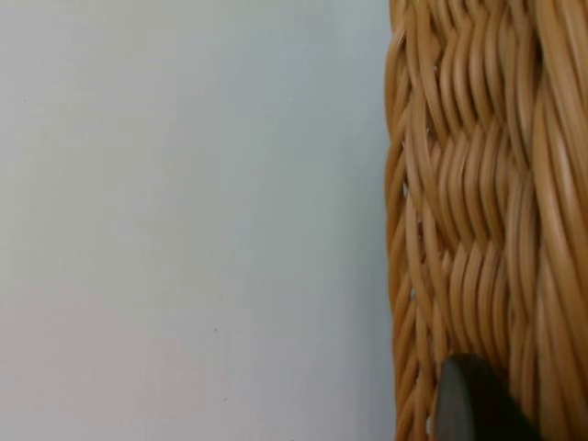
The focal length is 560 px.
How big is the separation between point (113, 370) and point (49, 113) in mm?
108

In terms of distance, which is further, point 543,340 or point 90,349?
point 90,349

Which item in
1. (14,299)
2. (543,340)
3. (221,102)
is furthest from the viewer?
(221,102)

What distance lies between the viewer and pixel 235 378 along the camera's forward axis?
0.864 feet

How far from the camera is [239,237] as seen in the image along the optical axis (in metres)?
0.276

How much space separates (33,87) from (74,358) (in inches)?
4.35

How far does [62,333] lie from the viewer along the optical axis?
222 mm

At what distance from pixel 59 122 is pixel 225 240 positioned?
0.088 meters

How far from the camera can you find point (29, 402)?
0.696ft

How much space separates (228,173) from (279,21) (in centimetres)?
9.7

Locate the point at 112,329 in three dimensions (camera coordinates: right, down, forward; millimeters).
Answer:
(-76, 41, 234)

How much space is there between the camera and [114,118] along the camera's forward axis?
0.248m

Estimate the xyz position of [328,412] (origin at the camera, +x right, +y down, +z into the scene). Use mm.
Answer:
(16, 94, 291)

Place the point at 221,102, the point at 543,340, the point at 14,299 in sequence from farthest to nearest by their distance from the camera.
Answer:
the point at 221,102, the point at 14,299, the point at 543,340

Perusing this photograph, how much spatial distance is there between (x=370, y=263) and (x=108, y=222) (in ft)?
0.494

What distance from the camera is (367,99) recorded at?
1.134 feet

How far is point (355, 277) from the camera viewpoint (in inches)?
12.45

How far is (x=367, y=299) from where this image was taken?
31.9 cm

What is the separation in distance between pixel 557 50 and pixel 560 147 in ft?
0.054

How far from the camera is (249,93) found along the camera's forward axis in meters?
0.294

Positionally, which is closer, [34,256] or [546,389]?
[546,389]

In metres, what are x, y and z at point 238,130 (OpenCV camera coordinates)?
(-0.030, -0.051, 0.286)

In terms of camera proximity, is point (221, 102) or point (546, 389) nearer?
point (546, 389)
